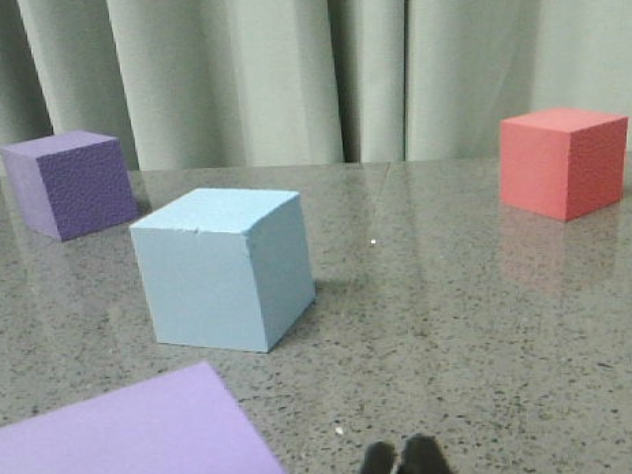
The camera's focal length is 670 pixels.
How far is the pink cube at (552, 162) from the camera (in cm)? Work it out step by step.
Physical size ≈ 8.2 cm
Endpoints: (501, 159), (622, 168)
Apparent size = √((622 - 501)² + (168 - 159)²) = 121 px
Depth = focal length × physical size / apparent size = 670 × 8.2 / 121 = 45.4 cm
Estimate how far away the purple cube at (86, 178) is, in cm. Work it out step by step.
Physical size ≈ 7.8 cm
Endpoints: (17, 198), (124, 168)
Apparent size = √((124 - 17)² + (198 - 168)²) = 111 px
Depth = focal length × physical size / apparent size = 670 × 7.8 / 111 = 47.1 cm
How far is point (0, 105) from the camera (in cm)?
63.8
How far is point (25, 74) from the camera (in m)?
0.648
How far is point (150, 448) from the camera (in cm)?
15.8
